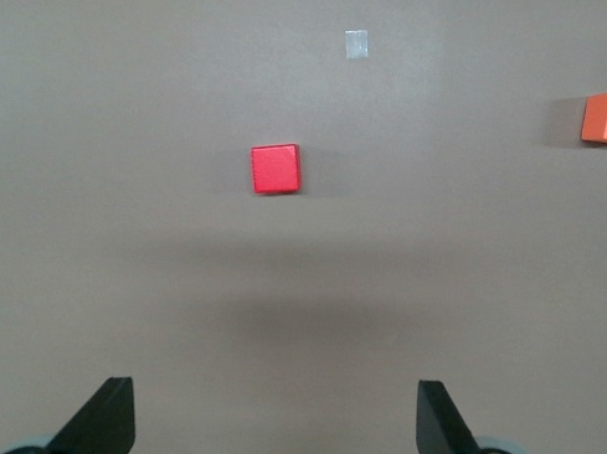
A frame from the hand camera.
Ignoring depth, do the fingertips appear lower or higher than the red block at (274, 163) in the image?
lower
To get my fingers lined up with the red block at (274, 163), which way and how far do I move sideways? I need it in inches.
left 1.0 inches
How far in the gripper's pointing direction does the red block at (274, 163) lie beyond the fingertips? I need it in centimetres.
35.4 centimetres
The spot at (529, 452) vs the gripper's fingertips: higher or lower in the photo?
lower
